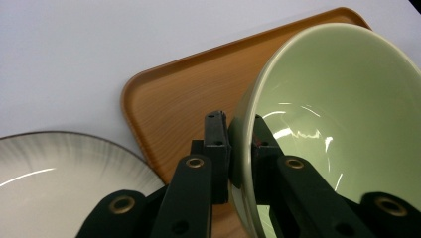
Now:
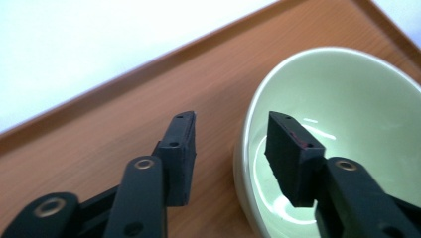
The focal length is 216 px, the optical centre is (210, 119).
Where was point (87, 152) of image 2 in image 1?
[196, 86]
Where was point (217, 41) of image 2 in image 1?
[269, 36]
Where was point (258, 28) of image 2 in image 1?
[294, 32]
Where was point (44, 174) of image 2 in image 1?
[174, 93]
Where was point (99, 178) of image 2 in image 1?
[203, 101]
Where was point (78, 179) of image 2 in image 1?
[192, 100]
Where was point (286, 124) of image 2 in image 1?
on the gripper
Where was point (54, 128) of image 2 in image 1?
[178, 69]
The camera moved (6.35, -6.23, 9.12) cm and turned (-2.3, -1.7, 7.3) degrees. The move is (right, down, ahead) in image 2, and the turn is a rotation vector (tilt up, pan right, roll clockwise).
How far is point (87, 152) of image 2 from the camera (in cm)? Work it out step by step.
In image 1: (196, 86)
Lens distortion: small
With the camera's turn undone = (196, 86) rotated by (2.3, 1.7, -7.3) degrees = (198, 79)
Shift in x = 198 - 87 = 111 px
Pixels from centre = 198 - 210 = -12 px
Depth = (focal length × move right - pixels from centre × move ahead) / shift = (216 × 6.35 - (-12) × 9.12) / 111 = (1371.6 - (-109.44)) / 111 = 1481.04 / 111 = 13.3 cm
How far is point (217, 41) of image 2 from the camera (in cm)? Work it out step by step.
In image 1: (269, 36)
Lens distortion: small
With the camera's turn undone = (269, 36) rotated by (2.3, 1.7, -7.3) degrees = (265, 18)
Shift in x = 265 - 217 = 48 px
Pixels from centre = 265 - 210 = 55 px
Depth = (focal length × move right - pixels from centre × move ahead) / shift = (216 × 6.35 - 55 × 9.12) / 48 = (1371.6 - 501.6) / 48 = 870 / 48 = 18.1 cm
